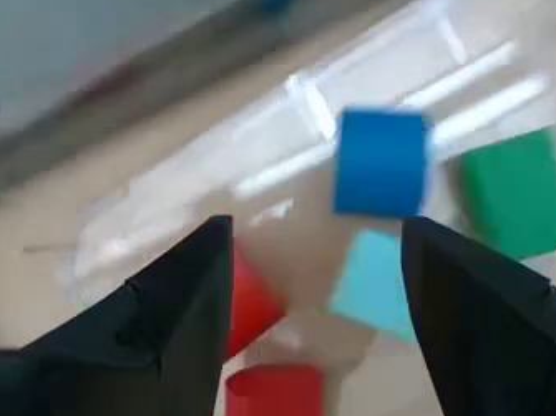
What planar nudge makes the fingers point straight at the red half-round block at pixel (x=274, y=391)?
Left 8 millimeters and down 83 millimeters.
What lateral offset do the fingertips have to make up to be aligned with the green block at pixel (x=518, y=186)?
Right 70 millimeters.
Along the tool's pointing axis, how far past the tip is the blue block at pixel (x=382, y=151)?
72 millimeters.
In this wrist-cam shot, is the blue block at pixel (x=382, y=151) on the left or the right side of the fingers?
Right.
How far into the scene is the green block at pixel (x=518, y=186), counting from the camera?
172 millimeters.
